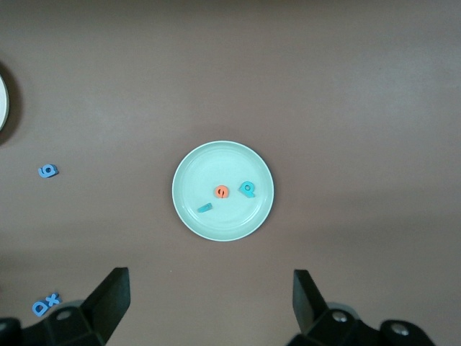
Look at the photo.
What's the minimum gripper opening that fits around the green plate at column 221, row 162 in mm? Approximately 199mm.
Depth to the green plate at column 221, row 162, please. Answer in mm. Maybe 557mm.
